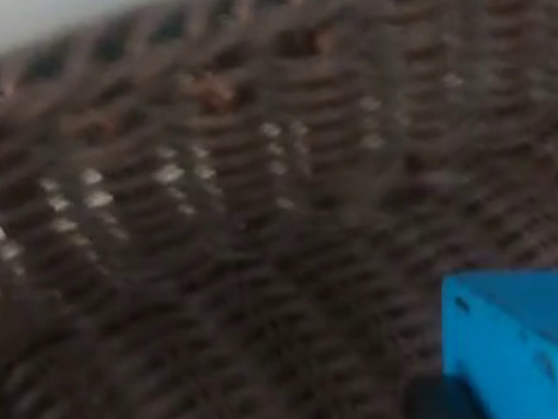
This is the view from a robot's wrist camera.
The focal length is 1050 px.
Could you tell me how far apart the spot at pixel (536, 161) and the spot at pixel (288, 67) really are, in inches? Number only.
3.2
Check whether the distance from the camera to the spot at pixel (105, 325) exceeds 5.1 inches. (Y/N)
Y.
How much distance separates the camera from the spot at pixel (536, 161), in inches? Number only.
10.1
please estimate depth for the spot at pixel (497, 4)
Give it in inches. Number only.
8.8
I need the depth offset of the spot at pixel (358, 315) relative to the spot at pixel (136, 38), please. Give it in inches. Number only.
1.7
